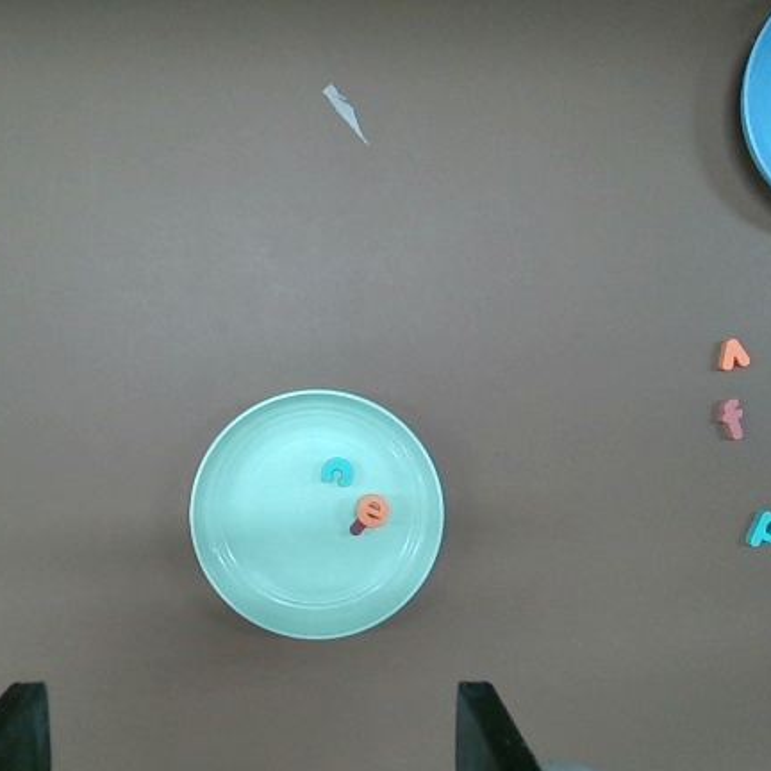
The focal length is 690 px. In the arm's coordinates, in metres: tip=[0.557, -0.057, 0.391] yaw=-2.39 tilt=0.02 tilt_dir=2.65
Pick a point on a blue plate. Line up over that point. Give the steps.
Blue plate: pixel (279, 552)
Where the gripper would land: (282, 460)
Gap right in the image ≈ -0.003 m
Gap up in the image ≈ -0.075 m
Image right, in the arm's axes = (cos(yaw), sin(yaw)) = (cos(-2.39), sin(-2.39)) = (-0.731, -0.683)
Image up, in the arm's axes = (-sin(yaw), cos(yaw)) = (0.683, -0.731)
Move = gap right × image right + gap up × image up = -0.003 × (-0.731, -0.683) + (-0.075) × (0.683, -0.731) = (-0.049, 0.057) m
New position = tip + move = (0.557, -0.057) + (-0.049, 0.057) = (0.508, 0.000) m
Length of the move = √((-0.049)² + 0.057²) = 0.075 m
Lined up already (within 0.02 m)? 0.075 ≥ 0.02, so no
